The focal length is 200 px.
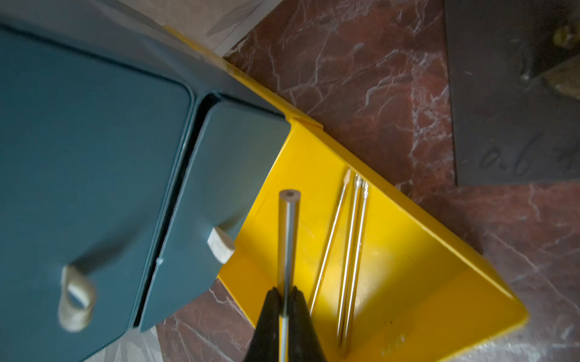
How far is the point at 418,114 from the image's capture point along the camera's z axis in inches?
6.71

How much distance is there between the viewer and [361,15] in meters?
0.19

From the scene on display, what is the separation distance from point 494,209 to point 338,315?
17.0cm

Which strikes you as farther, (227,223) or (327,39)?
(327,39)

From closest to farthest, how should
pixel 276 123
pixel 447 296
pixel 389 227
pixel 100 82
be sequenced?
pixel 100 82, pixel 276 123, pixel 447 296, pixel 389 227

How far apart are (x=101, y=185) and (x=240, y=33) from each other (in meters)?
0.26

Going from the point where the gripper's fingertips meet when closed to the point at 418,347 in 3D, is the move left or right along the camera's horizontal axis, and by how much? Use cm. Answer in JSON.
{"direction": "right", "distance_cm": 9.4}

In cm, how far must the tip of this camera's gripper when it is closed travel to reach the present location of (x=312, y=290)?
16.5

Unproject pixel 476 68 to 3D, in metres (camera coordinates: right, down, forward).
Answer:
(0.140, -0.077, 0.147)

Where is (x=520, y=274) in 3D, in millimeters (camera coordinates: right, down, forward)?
(172, 63, 148)

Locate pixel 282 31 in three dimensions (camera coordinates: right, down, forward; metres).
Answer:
(-0.001, -0.159, 0.229)

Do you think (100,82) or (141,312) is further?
(141,312)

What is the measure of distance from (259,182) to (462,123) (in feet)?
0.53

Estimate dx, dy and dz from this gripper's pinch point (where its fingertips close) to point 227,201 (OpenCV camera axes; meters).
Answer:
(-0.040, -0.038, 0.048)

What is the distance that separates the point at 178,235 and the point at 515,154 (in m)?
0.23

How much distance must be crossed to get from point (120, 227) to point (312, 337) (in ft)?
0.32

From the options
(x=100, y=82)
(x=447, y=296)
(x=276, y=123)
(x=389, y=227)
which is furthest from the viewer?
(x=389, y=227)

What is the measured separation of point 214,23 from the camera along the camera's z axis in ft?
0.91

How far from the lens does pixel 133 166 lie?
0.09 meters

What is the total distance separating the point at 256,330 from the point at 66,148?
8.4 cm

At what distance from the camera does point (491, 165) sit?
5.83 inches

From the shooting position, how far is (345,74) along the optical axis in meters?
0.20

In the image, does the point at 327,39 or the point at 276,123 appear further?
the point at 327,39

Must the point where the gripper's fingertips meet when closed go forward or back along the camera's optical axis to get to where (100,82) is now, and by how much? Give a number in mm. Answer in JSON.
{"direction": "back", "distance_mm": 33}

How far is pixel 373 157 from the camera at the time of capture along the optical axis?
0.19m

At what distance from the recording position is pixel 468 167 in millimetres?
155

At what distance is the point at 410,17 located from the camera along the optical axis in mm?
167
